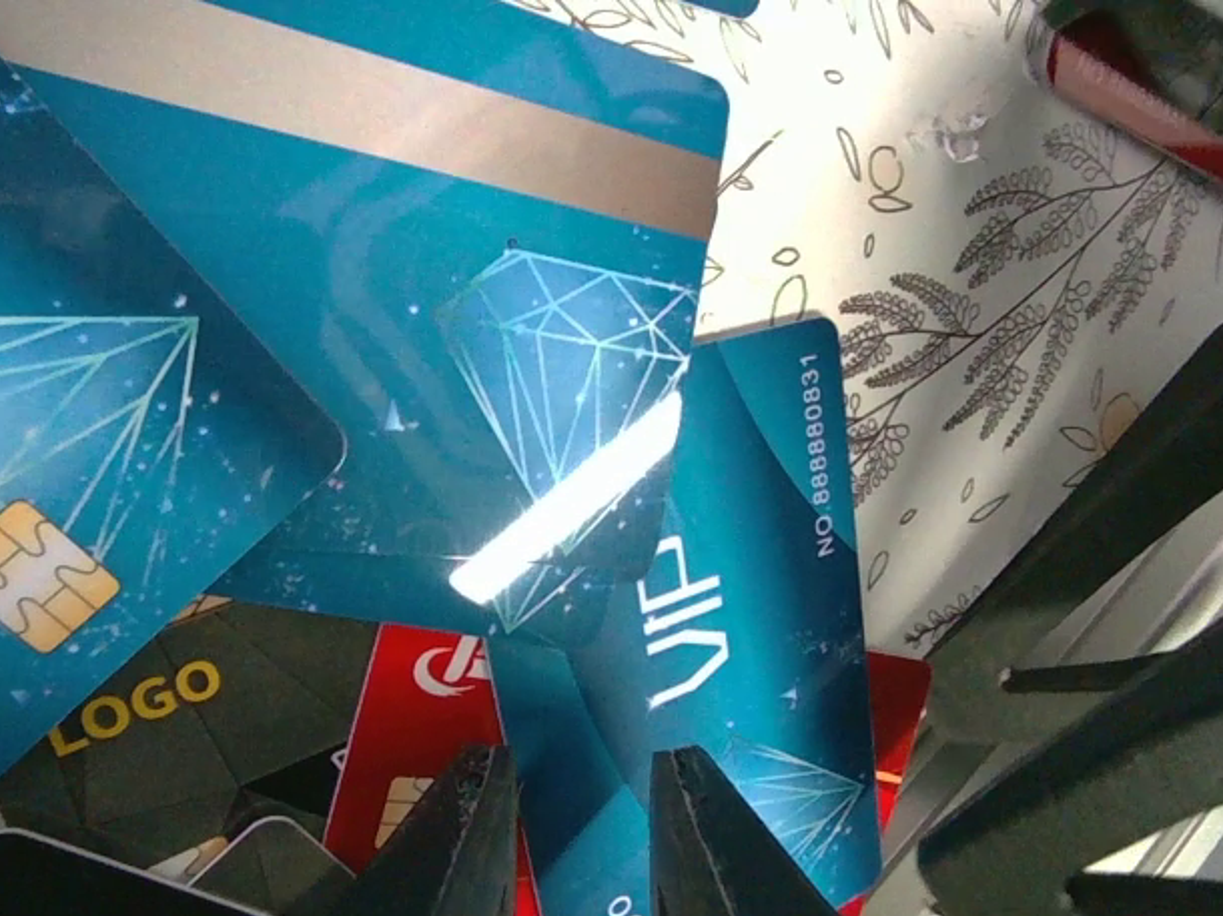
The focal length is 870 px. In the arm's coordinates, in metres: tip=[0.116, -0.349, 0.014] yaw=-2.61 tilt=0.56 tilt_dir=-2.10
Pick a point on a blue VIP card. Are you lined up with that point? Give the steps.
Blue VIP card: pixel (19, 435)
Going straight down, the gripper lands at: (561, 768)
Gap right in the picture ≈ -0.049 m
Gap up in the picture ≈ 0.043 m
Picture right, in the arm's axes = (cos(yaw), sin(yaw)) = (cos(-2.61), sin(-2.61)) = (-0.862, -0.507)
Picture up, in the arm's axes = (-sin(yaw), cos(yaw)) = (0.507, -0.862)
Move = gap right · picture right + gap up · picture up = -0.049 · (-0.862, -0.507) + 0.043 · (0.507, -0.862) = (0.064, -0.012) m
Target = tip + move = (0.116, -0.349) + (0.064, -0.012) = (0.180, -0.361) m
Length of the move = √(0.064² + (-0.012)²) = 0.065 m
Lined up (within 0.02 m)? 0.065 ≥ 0.02, so no
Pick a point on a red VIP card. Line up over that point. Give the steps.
Red VIP card: pixel (426, 716)
Going straight down, the gripper lands at: (561, 768)
Gap right in the picture ≈ -0.016 m
Gap up in the picture ≈ 0.010 m
Picture right, in the arm's axes = (cos(yaw), sin(yaw)) = (cos(-2.61), sin(-2.61)) = (-0.862, -0.507)
Picture up, in the arm's axes = (-sin(yaw), cos(yaw)) = (0.507, -0.862)
Move = gap right · picture right + gap up · picture up = -0.016 · (-0.862, -0.507) + 0.010 · (0.507, -0.862) = (0.019, -0.001) m
Target = tip + move = (0.116, -0.349) + (0.019, -0.001) = (0.135, -0.350) m
Length of the move = √(0.019² + (-0.001)²) = 0.019 m
Lined up already (within 0.02 m)? 0.019 < 0.02, so yes
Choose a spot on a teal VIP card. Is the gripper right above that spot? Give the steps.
Teal VIP card: pixel (716, 666)
Going straight down, the gripper lands at: (561, 768)
Gap right in the picture ≈ 0.022 m
Gap up in the picture ≈ 0.008 m
Picture right, in the arm's axes = (cos(yaw), sin(yaw)) = (cos(-2.61), sin(-2.61)) = (-0.862, -0.507)
Picture up, in the arm's axes = (-sin(yaw), cos(yaw)) = (0.507, -0.862)
Move = gap right · picture right + gap up · picture up = 0.022 · (-0.862, -0.507) + 0.008 · (0.507, -0.862) = (-0.015, -0.018) m
Target = tip + move = (0.116, -0.349) + (-0.015, -0.018) = (0.101, -0.367) m
Length of the move = √((-0.015)² + (-0.018)²) = 0.023 m
Lined up (within 0.02 m)? 0.023 ≥ 0.02, so no
